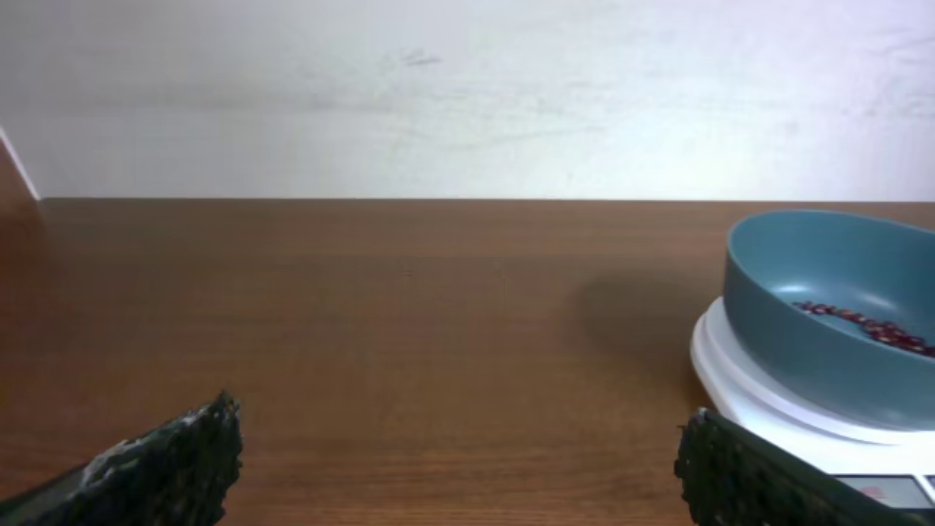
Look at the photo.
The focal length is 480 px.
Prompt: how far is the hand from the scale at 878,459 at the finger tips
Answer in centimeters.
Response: 29.0 centimetres.

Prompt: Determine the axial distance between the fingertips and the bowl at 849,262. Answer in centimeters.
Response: 24.1 centimetres.

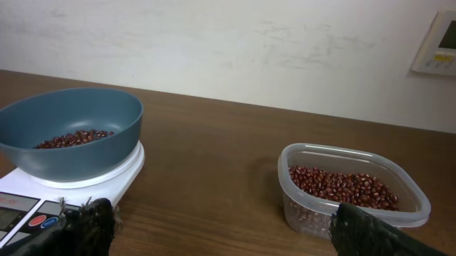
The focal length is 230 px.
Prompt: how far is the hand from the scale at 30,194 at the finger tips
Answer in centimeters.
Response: 30.1 centimetres.

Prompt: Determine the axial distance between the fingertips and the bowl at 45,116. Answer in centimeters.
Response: 23.8 centimetres.

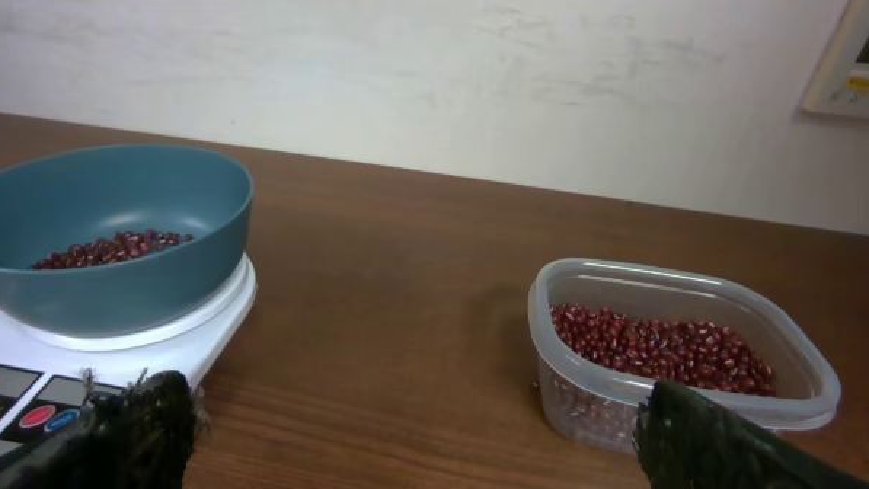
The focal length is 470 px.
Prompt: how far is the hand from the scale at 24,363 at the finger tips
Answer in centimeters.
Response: 30.1 centimetres.

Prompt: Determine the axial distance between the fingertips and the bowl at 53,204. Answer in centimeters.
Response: 23.9 centimetres.

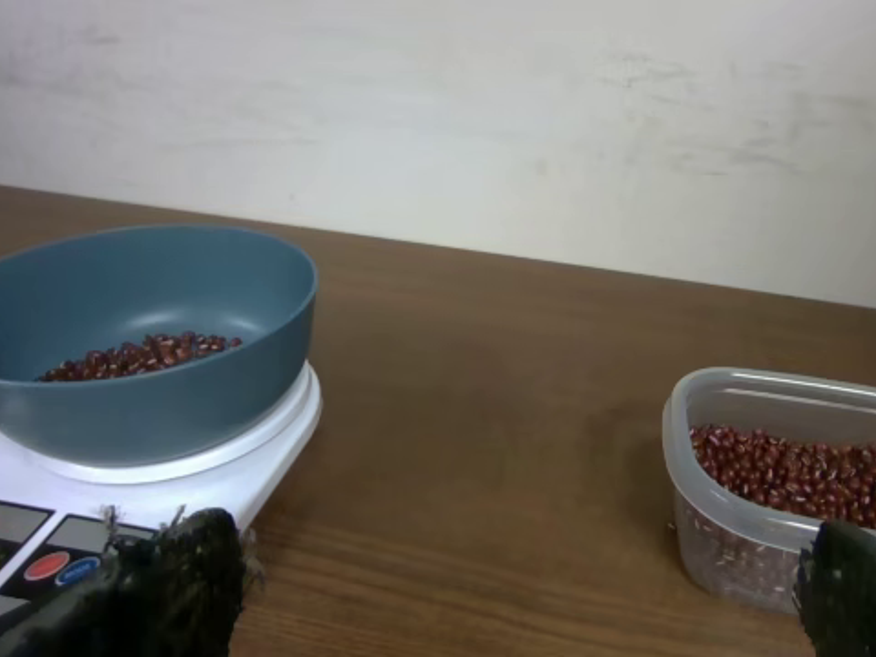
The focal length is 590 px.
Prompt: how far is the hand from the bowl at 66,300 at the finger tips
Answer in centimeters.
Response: 36.2 centimetres.

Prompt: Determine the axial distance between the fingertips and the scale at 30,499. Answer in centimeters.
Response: 14.5 centimetres.

